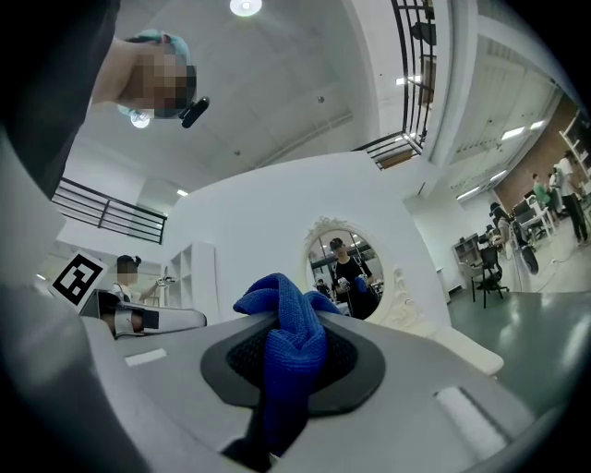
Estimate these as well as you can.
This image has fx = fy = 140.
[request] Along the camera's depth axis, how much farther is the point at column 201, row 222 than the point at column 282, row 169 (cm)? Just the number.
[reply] 44.5
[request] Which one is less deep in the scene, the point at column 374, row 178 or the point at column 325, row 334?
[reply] point at column 325, row 334
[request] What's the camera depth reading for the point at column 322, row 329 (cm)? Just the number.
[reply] 7.5
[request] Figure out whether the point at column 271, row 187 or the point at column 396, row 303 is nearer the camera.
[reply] point at column 396, row 303
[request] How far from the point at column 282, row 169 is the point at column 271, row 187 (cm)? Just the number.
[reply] 20.2
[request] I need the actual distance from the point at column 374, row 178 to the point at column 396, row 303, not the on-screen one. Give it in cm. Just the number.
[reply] 76.9
